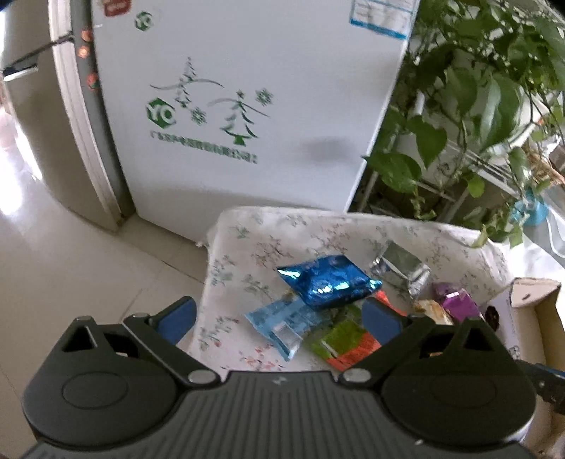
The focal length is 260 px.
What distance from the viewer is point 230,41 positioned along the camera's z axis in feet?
0.85

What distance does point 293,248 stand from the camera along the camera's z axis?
1.189ft

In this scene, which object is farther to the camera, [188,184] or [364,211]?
[364,211]

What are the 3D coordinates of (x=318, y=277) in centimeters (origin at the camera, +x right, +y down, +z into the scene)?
(4.0, 4.1, 26.4)

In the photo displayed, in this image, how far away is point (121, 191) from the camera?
2.049 feet

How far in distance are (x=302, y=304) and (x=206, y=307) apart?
110 mm

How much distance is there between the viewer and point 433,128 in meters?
0.29

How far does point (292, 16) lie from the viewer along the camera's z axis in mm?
217

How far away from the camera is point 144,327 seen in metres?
0.08

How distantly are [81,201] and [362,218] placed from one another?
75.4 centimetres

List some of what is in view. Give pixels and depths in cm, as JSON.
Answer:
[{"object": "white fridge", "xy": [247, 106], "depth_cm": 32.7}, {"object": "shiny blue bag", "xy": [327, 282], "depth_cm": 26.2}, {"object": "tiled floor", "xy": [71, 254], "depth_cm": 60.9}, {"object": "light blue pack", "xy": [286, 320], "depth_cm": 26.9}, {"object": "green pack", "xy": [339, 339], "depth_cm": 26.2}]

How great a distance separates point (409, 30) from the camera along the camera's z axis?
0.19 meters

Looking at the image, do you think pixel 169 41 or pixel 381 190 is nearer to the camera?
pixel 169 41

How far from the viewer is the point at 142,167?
20.13 inches

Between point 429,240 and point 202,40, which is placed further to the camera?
point 429,240

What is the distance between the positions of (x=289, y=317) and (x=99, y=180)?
57.9cm

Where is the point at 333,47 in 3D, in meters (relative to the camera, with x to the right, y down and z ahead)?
(0.060, -0.210, 0.232)
